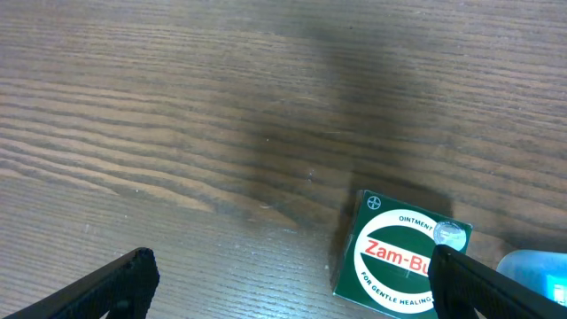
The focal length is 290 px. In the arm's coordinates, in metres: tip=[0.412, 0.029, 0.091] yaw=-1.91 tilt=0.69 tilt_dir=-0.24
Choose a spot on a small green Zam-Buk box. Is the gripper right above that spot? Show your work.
Small green Zam-Buk box: at (399, 230)
Spot straight below the gripper: (296, 245)
Offset right in the image ≈ 0.060 m
Offset up in the image ≈ 0.010 m
Image right, in the arm's axes = (cos(yaw), sin(yaw)) = (cos(-1.91), sin(-1.91)) = (-0.333, -0.943)
Image up, in the arm's axes = (-sin(yaw), cos(yaw)) = (0.943, -0.333)
Move = offset right · image right + offset up · image up = 0.060 · (-0.333, -0.943) + 0.010 · (0.943, -0.333) = (-0.011, -0.060) m
Goal = tip + move = (0.412, 0.029) + (-0.011, -0.060) = (0.401, -0.031) m
Length of the move = √((-0.011)² + (-0.060)²) = 0.061 m
Lined up (within 0.02 m)? 0.061 ≥ 0.02, so no
